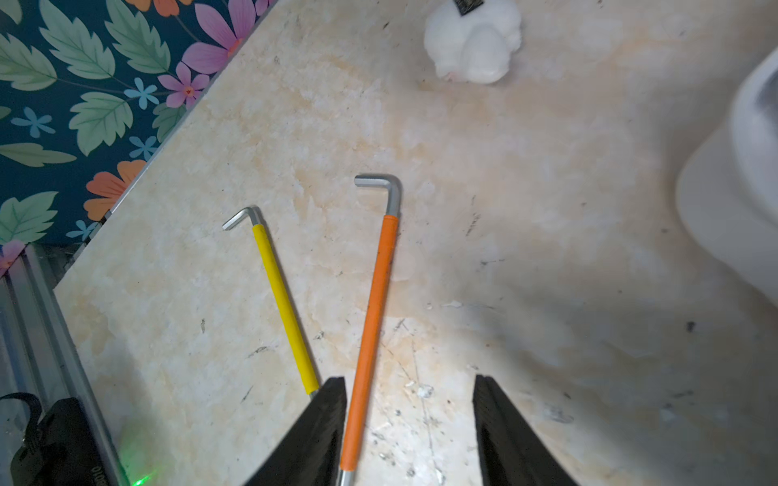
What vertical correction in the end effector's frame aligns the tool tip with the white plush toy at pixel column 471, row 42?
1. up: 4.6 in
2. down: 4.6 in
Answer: 1.
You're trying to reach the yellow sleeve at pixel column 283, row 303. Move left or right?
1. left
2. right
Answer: 1.
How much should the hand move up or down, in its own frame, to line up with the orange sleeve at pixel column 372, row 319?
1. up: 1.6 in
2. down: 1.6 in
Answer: 2.
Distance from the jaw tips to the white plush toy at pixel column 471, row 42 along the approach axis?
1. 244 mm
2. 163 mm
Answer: 2.
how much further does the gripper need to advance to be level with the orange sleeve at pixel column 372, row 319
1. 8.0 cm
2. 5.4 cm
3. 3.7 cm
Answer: 1.
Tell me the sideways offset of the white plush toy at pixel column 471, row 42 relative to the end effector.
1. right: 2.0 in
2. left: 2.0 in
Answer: 1.
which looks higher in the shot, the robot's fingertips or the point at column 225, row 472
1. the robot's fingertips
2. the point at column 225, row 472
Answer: 1.
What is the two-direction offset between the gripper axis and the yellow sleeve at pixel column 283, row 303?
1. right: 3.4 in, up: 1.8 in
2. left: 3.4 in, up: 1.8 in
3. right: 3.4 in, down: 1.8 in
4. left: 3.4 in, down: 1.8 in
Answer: 4.
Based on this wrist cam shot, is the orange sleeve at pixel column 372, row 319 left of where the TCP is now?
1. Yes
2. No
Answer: 1.
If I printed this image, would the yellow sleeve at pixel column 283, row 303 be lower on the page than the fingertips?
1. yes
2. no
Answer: 2.
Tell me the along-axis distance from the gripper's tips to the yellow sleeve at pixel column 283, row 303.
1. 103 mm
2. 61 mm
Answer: 1.
